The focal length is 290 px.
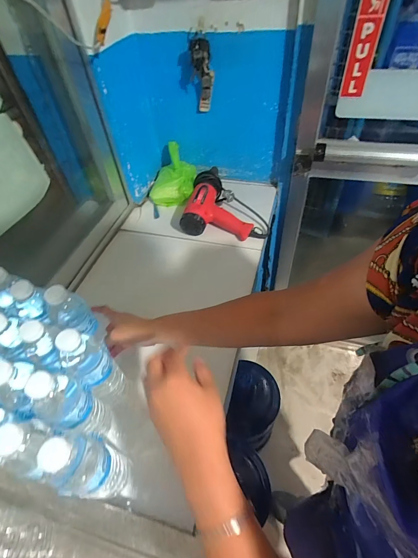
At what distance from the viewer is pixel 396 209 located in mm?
1843

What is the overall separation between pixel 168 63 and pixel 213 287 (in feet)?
1.900

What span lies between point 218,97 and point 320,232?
4.792 ft

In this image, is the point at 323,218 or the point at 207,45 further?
the point at 323,218

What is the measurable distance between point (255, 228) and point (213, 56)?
42.4 cm

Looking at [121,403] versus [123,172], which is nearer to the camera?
[121,403]

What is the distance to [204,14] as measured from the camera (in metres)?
0.649

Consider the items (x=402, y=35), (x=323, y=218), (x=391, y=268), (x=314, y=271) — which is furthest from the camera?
(x=323, y=218)

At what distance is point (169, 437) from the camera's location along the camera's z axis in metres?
0.281

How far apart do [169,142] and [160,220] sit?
25.1 centimetres

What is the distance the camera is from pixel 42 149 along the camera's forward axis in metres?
0.845

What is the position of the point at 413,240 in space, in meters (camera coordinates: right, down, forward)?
(0.177, -0.033, 0.252)

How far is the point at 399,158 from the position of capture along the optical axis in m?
0.697

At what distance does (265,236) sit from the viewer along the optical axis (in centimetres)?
77.3

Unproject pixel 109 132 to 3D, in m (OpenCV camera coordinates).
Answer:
(-0.255, -0.377, 0.751)

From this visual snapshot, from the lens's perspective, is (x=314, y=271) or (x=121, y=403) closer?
(x=121, y=403)

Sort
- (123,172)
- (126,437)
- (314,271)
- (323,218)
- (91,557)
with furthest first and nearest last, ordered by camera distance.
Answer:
(323,218), (314,271), (123,172), (126,437), (91,557)

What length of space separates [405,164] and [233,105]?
0.468 metres

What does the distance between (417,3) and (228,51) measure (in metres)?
1.007

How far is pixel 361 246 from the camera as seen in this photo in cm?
179.7

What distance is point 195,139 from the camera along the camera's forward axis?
0.889m

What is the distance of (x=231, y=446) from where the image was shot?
0.872m

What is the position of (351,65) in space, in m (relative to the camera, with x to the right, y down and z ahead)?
(0.308, -0.462, 0.631)
